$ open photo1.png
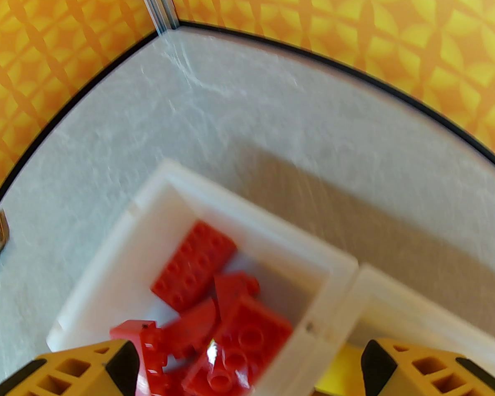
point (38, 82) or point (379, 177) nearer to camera point (379, 177)
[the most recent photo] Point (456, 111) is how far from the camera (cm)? roughly 23 cm
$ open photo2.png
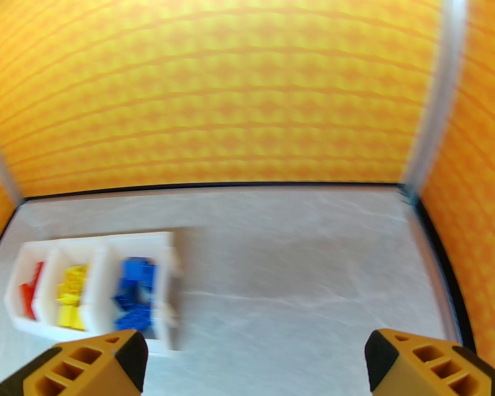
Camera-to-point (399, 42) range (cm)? roughly 33 cm
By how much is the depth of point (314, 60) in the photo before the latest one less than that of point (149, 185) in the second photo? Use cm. 28 cm
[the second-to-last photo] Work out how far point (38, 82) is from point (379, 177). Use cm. roughly 48 cm
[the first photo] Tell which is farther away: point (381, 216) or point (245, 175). point (245, 175)
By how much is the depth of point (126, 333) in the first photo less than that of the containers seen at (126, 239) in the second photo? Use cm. 23 cm
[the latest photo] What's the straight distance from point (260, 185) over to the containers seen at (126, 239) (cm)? roughly 31 cm
